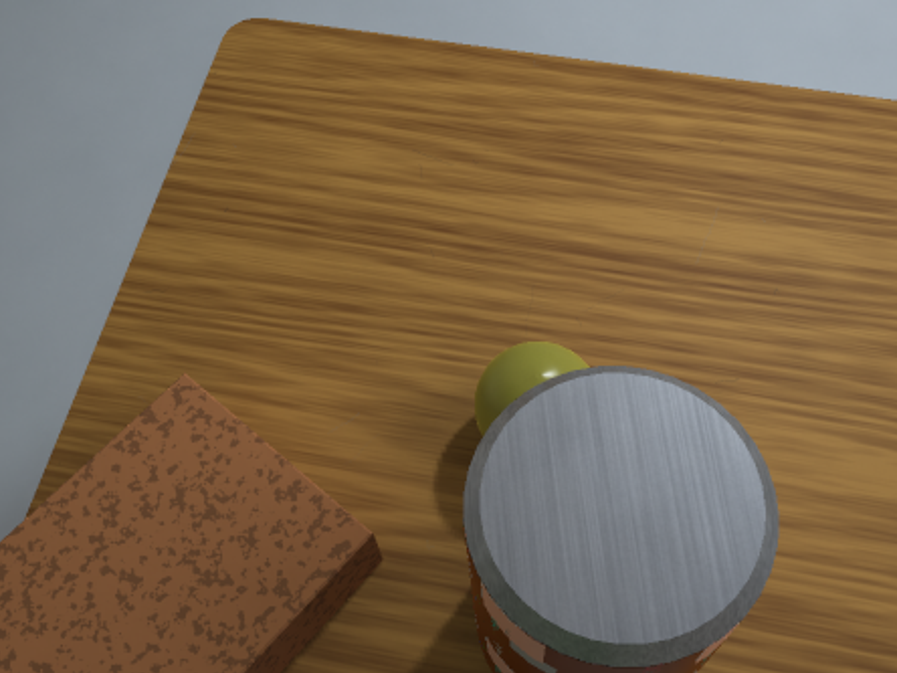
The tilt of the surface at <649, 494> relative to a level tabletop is 0 degrees.
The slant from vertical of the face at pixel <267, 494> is 90 degrees.
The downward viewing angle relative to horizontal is 61 degrees.
